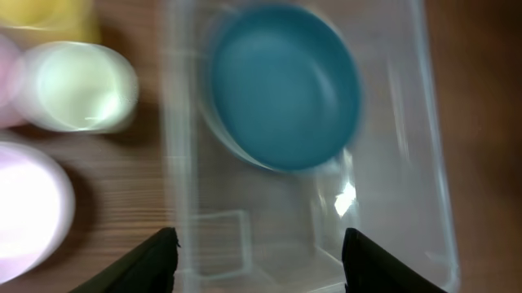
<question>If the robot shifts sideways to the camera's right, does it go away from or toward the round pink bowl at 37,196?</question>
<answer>Away from.</answer>
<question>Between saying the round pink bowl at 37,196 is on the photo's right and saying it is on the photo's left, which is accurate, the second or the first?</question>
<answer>The second.</answer>
